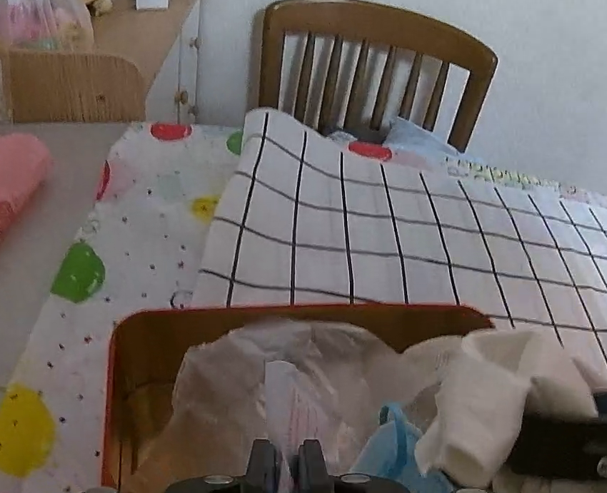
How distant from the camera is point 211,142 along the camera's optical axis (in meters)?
0.48

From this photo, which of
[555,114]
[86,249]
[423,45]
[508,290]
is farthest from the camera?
[555,114]

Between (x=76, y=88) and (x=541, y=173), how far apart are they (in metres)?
1.18

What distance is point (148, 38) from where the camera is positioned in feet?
2.15

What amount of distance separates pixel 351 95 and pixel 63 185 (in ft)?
2.59

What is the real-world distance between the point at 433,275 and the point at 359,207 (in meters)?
0.09

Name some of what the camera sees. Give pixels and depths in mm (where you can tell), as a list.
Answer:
- red box (146,328): 229 mm
- clear plastic bag (261,370)
- black-and-white checked cloth (433,227): 422 mm
- wooden chair (380,26): 973 mm

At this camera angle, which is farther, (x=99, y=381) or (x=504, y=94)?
(x=504, y=94)

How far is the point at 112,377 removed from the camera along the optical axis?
7.82 inches

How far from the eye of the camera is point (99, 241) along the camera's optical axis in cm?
35.4

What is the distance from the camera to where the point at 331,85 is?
1080mm

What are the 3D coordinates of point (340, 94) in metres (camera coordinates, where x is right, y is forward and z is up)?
(0.080, 1.107, 0.325)

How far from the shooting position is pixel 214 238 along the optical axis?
35.2 centimetres

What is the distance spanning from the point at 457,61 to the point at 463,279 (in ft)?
2.38

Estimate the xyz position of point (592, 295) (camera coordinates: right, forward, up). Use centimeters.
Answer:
(23.7, 39.3, -3.3)

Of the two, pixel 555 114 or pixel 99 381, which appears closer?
pixel 99 381

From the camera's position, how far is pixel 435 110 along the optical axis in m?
1.05

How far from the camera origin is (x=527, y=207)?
18.88 inches
